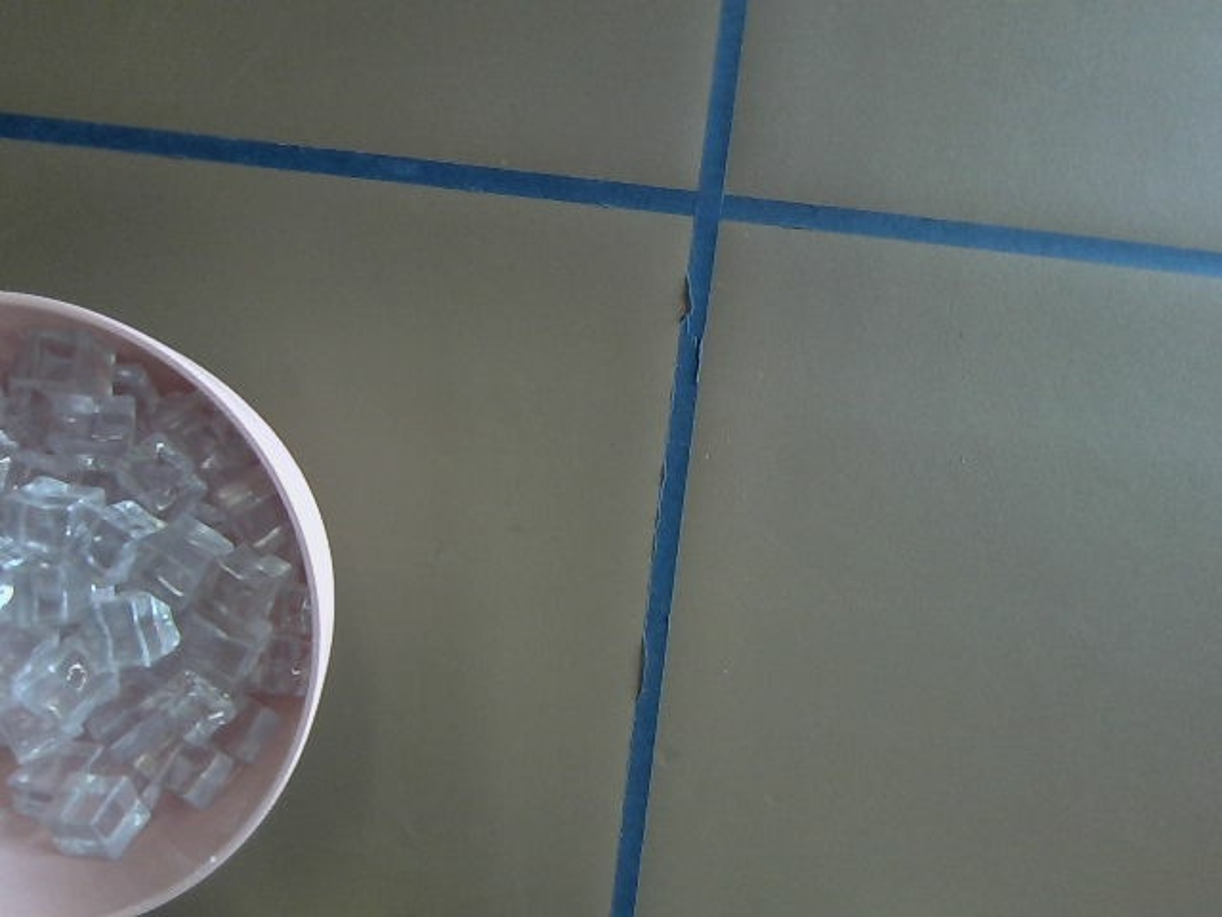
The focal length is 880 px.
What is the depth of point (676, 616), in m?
0.370
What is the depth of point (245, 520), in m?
0.307
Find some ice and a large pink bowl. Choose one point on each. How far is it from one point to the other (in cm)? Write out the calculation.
Ice: pixel (96, 816), depth ≈ 31.1 cm
Large pink bowl: pixel (184, 841), depth ≈ 30.1 cm
Gap in the image plane ≈ 3.6 cm
Depth gap = 31.1 − 30.1 = 1.0 cm
Distance = √(gap in the image plane² + depth gap²) = √(3.6² + 1.0²) = 3.7 cm
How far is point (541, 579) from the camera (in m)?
0.367
